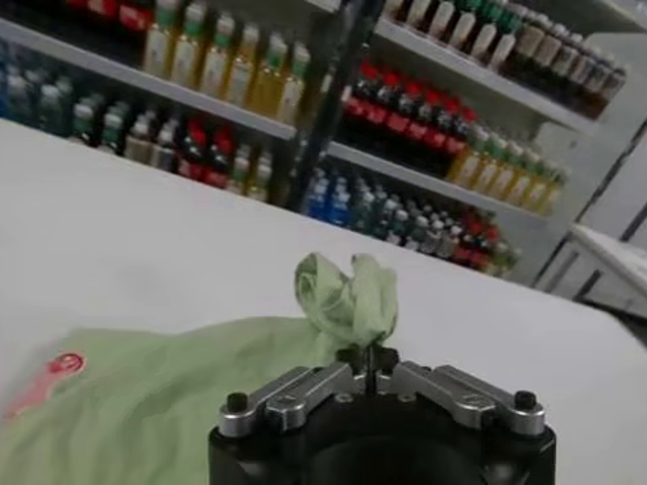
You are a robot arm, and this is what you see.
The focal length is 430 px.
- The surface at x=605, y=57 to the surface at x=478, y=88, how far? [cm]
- 41.8cm
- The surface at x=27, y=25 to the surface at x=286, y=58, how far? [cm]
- 62.0cm
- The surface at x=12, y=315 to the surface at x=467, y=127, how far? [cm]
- 130.7cm
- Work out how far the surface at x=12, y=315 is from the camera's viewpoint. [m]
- 0.318m
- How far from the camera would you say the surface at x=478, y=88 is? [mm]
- 1605mm
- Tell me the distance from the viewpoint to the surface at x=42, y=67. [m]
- 1.257m
